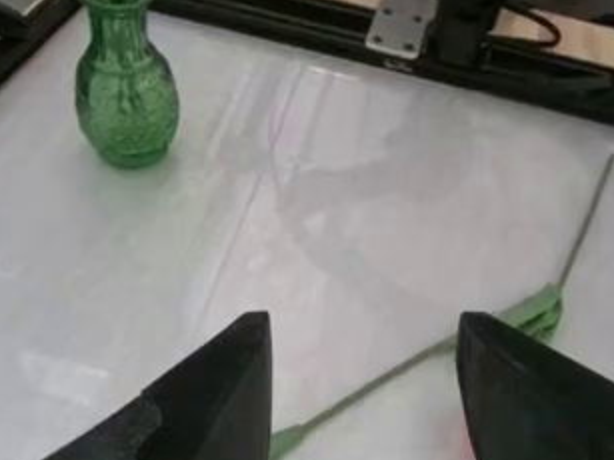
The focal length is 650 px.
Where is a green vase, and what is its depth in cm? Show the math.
Location: (129, 103)
Opposite edges: (78, 68), (168, 67)
Apparent span = sqrt((168 - 78)**2 + (68 - 67)**2) = 90 px
Actual span ~ 6.0 cm
Depth = focal length * actual span / apparent span = 650 * 6.0 / 90 = 43.3 cm
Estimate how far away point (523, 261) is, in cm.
47.4
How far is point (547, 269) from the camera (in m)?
0.472
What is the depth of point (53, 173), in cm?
47.9
